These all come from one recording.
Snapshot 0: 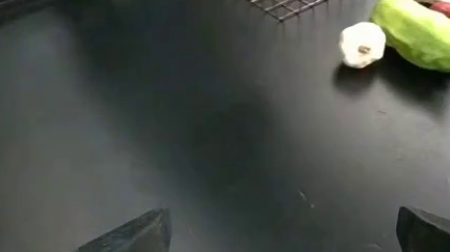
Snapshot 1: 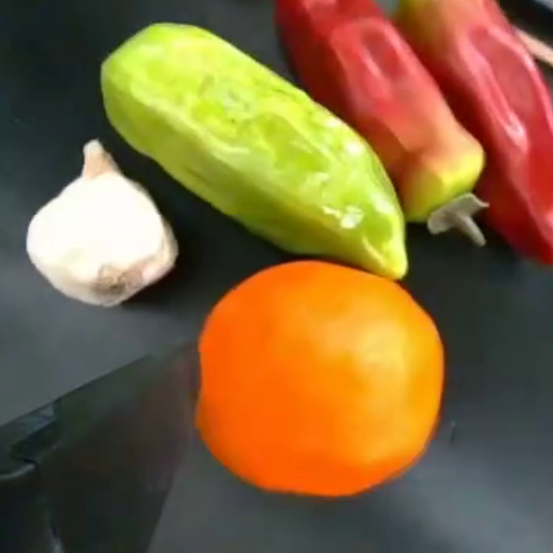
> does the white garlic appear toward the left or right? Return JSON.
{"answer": "left"}
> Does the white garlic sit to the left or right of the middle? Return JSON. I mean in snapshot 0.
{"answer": "right"}
